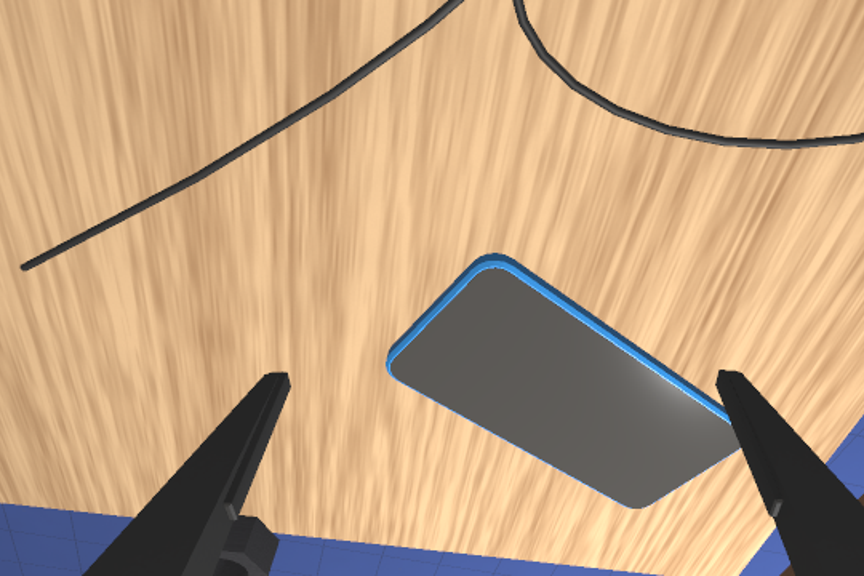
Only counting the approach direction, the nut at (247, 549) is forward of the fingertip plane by eighty-one millimetres.
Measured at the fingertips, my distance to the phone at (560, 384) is one hundred twenty-one millimetres.
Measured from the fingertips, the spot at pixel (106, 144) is one hundred sixty millimetres away.
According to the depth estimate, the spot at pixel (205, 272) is two hundred thirty-three millimetres from the camera.
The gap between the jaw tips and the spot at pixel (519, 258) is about ninety-six millimetres.
